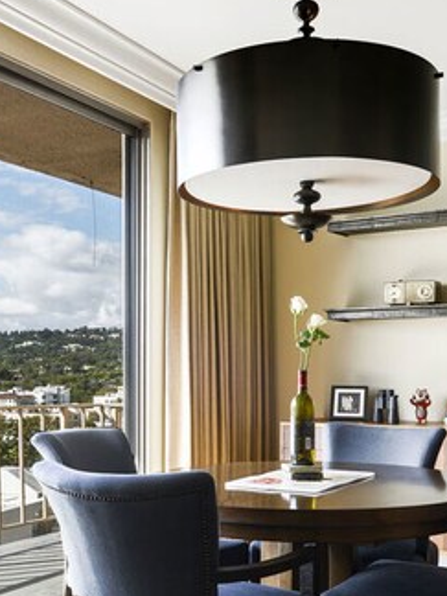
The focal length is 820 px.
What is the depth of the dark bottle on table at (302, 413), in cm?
270.1
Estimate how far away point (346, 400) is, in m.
4.86
